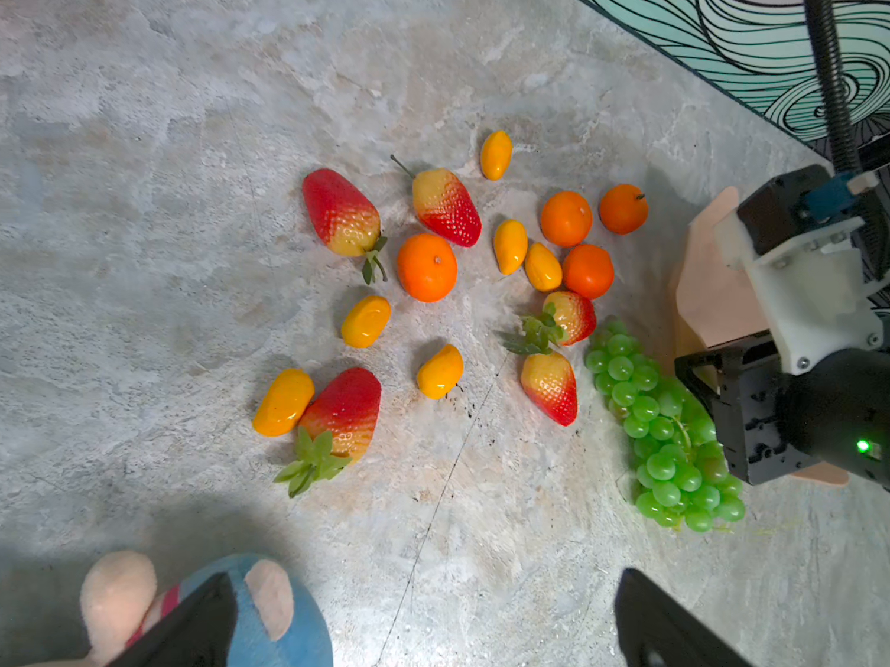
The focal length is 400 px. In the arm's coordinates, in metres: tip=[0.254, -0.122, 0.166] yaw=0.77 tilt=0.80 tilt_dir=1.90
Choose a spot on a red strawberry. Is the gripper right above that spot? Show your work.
Red strawberry: pixel (441, 199)
Spot straight below the gripper: (321, 511)
Gap right in the picture ≈ 0.066 m
Gap up in the picture ≈ 0.191 m
Picture right, in the arm's axes = (cos(yaw), sin(yaw)) = (cos(0.77), sin(0.77)) = (0.718, 0.696)
Picture up, in the arm's axes = (-sin(yaw), cos(yaw)) = (-0.696, 0.718)
Move = gap right × picture right + gap up × picture up = 0.066 × (0.718, 0.696) + 0.191 × (-0.696, 0.718) = (-0.086, 0.183) m
New position = tip + move = (0.254, -0.122) + (-0.086, 0.183) = (0.168, 0.061) m
Distance to move = √((-0.086)² + 0.183²) = 0.202 m
Lined up (within 0.02 m)? 0.202 ≥ 0.02, so no
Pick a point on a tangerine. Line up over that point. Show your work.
Tangerine: pixel (425, 264)
Spot straight below the gripper: (321, 511)
Gap right in the picture ≈ 0.053 m
Gap up in the picture ≈ 0.144 m
Picture right, in the arm's axes = (cos(yaw), sin(yaw)) = (cos(0.77), sin(0.77)) = (0.718, 0.696)
Picture up, in the arm's axes = (-sin(yaw), cos(yaw)) = (-0.696, 0.718)
Move = gap right × picture right + gap up × picture up = 0.053 × (0.718, 0.696) + 0.144 × (-0.696, 0.718) = (-0.062, 0.140) m
New position = tip + move = (0.254, -0.122) + (-0.062, 0.140) = (0.192, 0.018) m
Distance to move = √((-0.062)² + 0.140²) = 0.153 m
Lined up before the move (within 0.02 m)? 0.153 ≥ 0.02, so no
